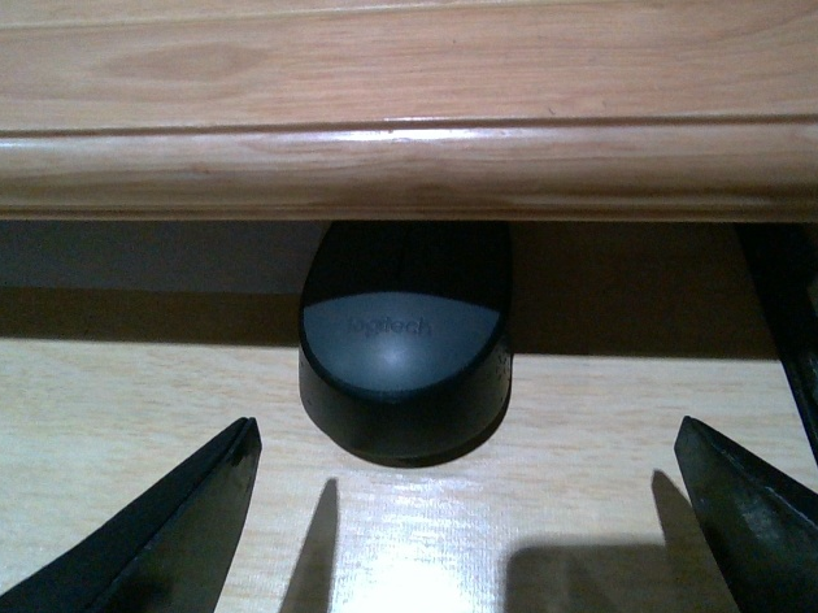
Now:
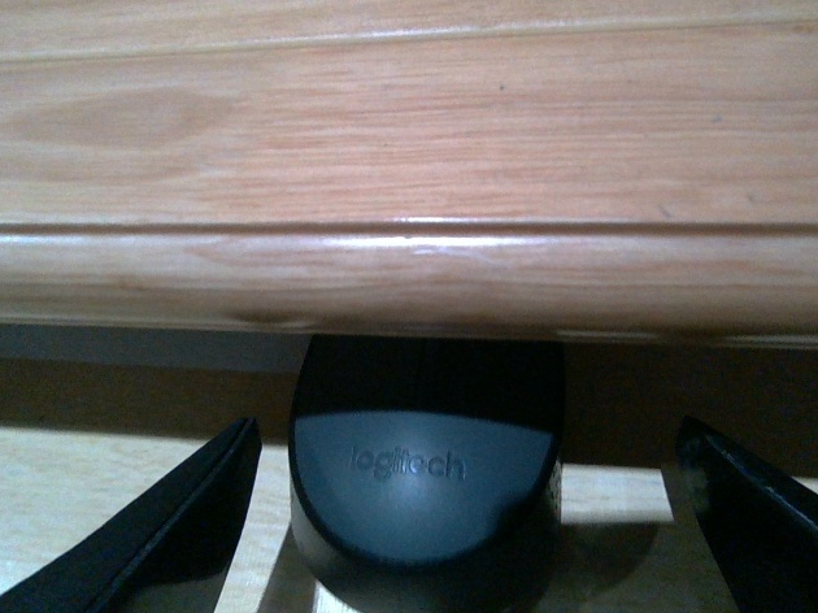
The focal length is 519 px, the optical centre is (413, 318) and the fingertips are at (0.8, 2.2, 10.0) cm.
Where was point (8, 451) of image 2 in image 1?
[59, 357]
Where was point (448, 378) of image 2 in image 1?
[423, 269]
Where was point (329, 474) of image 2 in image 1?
[331, 337]
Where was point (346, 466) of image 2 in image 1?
[344, 331]
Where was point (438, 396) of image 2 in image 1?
[415, 281]
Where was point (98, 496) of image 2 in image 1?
[138, 388]
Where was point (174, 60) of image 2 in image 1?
[220, 24]
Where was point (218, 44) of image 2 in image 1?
[252, 14]
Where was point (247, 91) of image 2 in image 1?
[276, 44]
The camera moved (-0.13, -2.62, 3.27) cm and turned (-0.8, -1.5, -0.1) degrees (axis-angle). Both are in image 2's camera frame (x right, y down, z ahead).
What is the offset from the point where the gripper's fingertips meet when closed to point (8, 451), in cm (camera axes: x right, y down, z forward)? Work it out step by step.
Same point in image 1: (59, 357)
Lens distortion: small
Without the rotation = (59, 357) rotated by (0.8, 1.5, 0.1) degrees = (79, 349)
Parallax in y = 349 − 451 = -102 px
Pixels from centre = 349 − 318 = 31 px
Depth = (focal length × move down − pixels from centre × move ahead) / parallax = (519 × (-2.62) − 31 × 3.27) / (-102) = (-1359.78 − 101.37) / (-102) = -1461.15 / (-102) = 14.3 cm
Right of the camera = (x − centre x) × depth / focal length = (8 − 413) × 14.3 / 519 = -11.2 cm
Down from the camera = (y − centre y) × depth / focal length = (451 − 318) × 14.3 / 519 = 3.7 cm
From the fingertips = (right, down, depth) − fingertips = (-11.2, 3.7, 14.3) − (0.8, 2.2, 10.0) = (-12.0, 1.5, 4.3) cm
Between the fingers? no
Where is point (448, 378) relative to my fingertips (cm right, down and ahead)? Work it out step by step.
Same point in image 1: (423, 269)
Lens distortion: small
Without the rotation = (423, 269) rotated by (0.8, 1.5, 0.1) degrees = (437, 262)
Parallax in y = 262 − 378 = -116 px
Pixels from centre = 262 − 318 = -56 px
Depth = (focal length × move down − pixels from centre × move ahead) / parallax = (519 × (-2.62) − (-56) × 3.27) / (-116) = (-1359.78 − (-183.12)) / (-116) = -1176.66 / (-116) = 10.1 cm
Right of the camera = (x − centre x) × depth / focal length = (448 − 413) × 10.1 / 519 = 0.7 cm
Down from the camera = (y − centre y) × depth / focal length = (378 − 318) × 10.1 / 519 = 1.2 cm
From the fingertips = (right, down, depth) − fingertips = (0.7, 1.2, 10.1) − (0.8, 2.2, 10.0) = (-0.1, -1.0, 0.1) cm
Between the fingers? maybe
